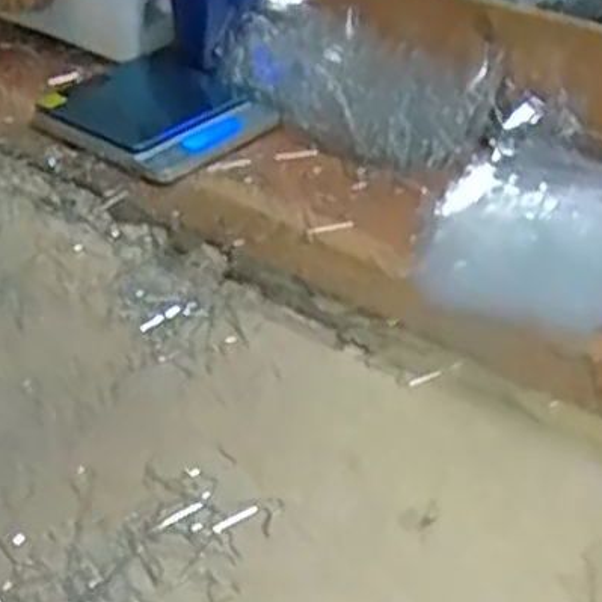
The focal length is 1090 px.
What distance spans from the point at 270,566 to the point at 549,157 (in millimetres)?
308

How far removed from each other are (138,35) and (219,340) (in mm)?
319

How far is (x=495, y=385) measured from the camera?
0.518m

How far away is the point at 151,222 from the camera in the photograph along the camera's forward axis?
0.624 m

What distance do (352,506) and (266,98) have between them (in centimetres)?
34.2

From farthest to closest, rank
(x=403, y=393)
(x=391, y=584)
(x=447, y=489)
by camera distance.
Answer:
(x=403, y=393) → (x=447, y=489) → (x=391, y=584)

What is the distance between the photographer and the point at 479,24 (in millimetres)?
667

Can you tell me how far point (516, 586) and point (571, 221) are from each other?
0.233 m

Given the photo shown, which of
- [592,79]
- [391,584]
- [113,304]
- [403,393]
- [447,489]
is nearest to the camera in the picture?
[391,584]

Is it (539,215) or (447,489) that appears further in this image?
(539,215)

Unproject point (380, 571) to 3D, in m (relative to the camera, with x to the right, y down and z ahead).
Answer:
(0.032, 0.106, 0.424)

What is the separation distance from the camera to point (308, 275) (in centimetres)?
58.1

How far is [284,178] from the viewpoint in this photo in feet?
2.150

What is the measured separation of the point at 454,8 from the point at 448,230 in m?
0.160

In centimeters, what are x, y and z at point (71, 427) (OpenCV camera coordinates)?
(-10.4, 5.7, 49.3)

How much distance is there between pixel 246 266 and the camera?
587mm

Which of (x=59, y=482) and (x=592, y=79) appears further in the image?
(x=592, y=79)

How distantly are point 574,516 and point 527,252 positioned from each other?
17.2 cm

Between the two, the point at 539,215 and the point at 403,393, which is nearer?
the point at 403,393

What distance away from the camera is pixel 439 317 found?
21.75 inches

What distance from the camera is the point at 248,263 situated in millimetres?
588

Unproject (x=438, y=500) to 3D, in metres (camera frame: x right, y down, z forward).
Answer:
(0.058, 0.084, 0.455)

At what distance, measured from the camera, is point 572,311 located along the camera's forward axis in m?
0.547
